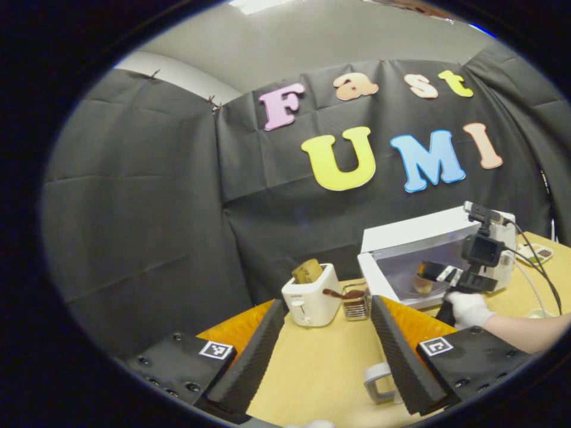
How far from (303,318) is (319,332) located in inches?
2.94

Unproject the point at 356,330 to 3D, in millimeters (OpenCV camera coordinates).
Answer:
(194, 403, 445)

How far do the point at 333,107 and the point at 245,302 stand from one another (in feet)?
4.239

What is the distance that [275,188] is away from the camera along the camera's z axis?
3.122 feet

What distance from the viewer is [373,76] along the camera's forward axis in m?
0.795

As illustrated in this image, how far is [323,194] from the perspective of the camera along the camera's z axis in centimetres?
89.3

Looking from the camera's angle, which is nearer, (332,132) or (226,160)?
(332,132)

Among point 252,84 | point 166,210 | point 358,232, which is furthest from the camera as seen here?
point 252,84

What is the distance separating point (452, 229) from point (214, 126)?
135.2cm

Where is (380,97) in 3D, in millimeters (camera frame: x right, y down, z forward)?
(493, -765, 789)

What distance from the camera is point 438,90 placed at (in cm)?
63.6

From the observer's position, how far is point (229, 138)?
1.057 metres

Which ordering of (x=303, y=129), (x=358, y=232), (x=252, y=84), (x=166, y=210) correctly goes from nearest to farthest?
(x=166, y=210)
(x=358, y=232)
(x=303, y=129)
(x=252, y=84)

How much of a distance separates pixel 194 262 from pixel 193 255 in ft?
0.118

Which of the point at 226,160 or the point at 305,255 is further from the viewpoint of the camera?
the point at 226,160

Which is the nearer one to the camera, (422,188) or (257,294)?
(422,188)

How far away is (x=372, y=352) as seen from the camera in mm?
321

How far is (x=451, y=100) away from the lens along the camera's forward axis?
61.0 centimetres

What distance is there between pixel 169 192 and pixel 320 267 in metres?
0.740

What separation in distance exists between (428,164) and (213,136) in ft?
4.079

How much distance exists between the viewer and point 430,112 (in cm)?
68.6

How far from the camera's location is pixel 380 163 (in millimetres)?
816

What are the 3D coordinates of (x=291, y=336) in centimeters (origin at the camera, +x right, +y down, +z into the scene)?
(-0.3, 45.2, 50.5)
